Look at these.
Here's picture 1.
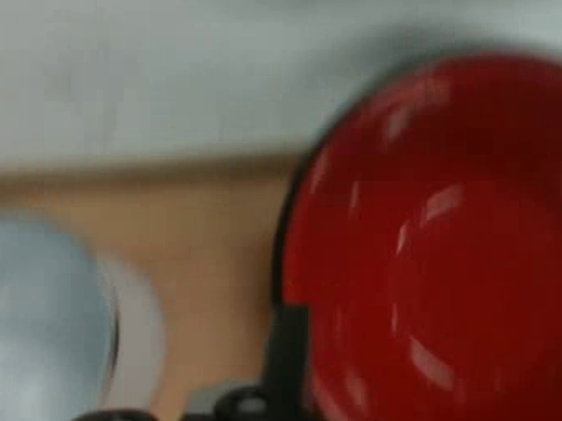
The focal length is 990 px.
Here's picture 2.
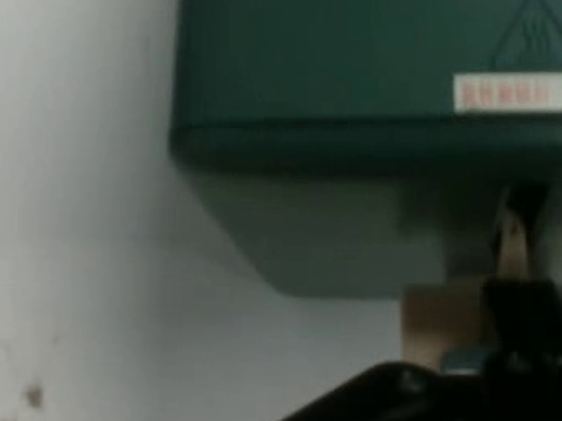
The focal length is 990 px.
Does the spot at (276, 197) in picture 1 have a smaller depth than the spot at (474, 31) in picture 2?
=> no
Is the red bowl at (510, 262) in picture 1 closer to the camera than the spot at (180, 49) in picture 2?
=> no
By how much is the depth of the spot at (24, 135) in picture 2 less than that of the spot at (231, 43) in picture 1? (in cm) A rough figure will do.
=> 9
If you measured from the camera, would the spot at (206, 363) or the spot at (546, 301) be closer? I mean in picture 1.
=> spot at (546, 301)
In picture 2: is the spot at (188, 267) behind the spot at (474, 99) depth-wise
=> yes
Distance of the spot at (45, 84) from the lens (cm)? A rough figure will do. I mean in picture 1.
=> 44
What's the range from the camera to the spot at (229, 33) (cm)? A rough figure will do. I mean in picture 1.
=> 43
